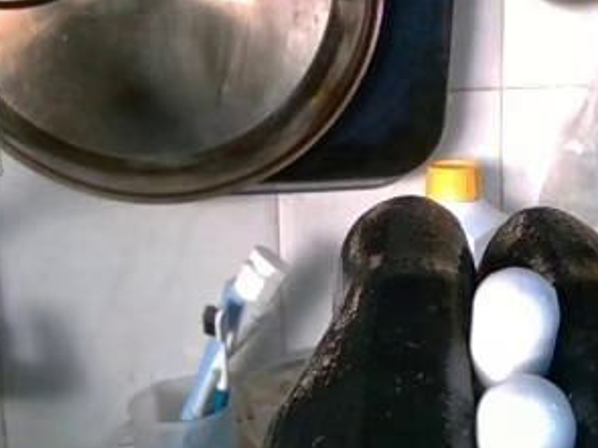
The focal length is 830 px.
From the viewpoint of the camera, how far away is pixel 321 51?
0.49 metres

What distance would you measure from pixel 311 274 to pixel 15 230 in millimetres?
205

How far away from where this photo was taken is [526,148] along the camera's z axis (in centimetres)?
66.7

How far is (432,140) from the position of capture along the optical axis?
0.59 meters

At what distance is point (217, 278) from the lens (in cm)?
60.0

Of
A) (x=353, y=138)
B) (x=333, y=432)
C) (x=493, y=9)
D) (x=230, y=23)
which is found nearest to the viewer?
(x=333, y=432)

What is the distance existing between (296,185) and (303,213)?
0.04 m

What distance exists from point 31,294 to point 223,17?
224mm

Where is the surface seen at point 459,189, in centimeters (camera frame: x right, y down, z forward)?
(11.3, -2.5, 57.0)

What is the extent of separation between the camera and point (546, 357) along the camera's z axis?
2.74 inches

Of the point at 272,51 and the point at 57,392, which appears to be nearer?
the point at 272,51

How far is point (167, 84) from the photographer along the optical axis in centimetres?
48.3

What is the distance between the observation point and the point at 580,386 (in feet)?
0.21

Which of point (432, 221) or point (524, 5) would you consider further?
point (524, 5)

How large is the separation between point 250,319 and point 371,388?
468 mm

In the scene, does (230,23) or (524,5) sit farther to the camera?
(524,5)

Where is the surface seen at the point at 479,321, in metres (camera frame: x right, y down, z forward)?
(0.016, 0.009, 0.071)

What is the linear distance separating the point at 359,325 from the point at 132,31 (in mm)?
430

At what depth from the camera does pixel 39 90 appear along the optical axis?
0.48 meters

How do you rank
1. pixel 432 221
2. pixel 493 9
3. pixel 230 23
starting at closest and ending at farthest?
pixel 432 221, pixel 230 23, pixel 493 9

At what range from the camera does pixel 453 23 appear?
2.044ft

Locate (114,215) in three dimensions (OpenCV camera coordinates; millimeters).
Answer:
(-121, -6, 566)

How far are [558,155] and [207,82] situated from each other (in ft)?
1.09
